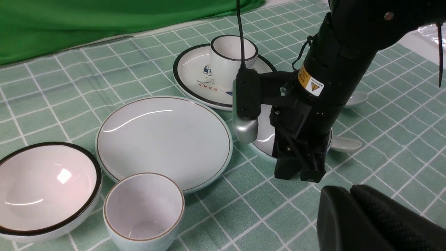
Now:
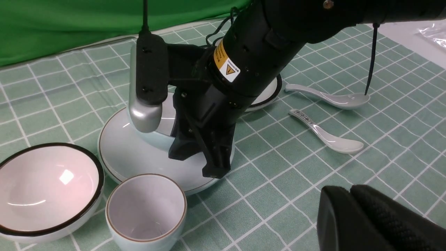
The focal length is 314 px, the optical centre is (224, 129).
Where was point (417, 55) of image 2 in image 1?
[416, 54]
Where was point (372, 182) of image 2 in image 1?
[370, 180]
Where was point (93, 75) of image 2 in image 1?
[91, 74]
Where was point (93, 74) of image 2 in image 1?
[91, 73]
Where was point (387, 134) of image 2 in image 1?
[385, 133]
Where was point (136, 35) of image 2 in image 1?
[134, 34]
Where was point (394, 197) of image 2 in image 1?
[392, 195]
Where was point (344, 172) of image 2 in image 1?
[341, 171]
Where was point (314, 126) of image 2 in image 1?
hidden
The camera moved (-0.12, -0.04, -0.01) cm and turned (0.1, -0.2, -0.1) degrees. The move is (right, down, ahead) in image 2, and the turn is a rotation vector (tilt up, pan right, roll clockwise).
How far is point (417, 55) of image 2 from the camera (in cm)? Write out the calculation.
In image 1: (416, 54)
Lens distortion: small
Corrected for the turn = (416, 54) rotated by (-0.1, 0.2, 0.1) degrees = (418, 55)
Shift in x = 418 - 417 = 1 px, too small to triangulate
Depth by eye ≈ 76.5 cm
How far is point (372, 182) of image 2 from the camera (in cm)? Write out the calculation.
In image 1: (370, 180)
Lens distortion: small
Corrected for the turn = (370, 180) rotated by (-0.1, 0.2, 0.1) degrees = (371, 181)
Shift in x = 371 - 372 = -1 px, too small to triangulate
Depth by eye ≈ 45.6 cm
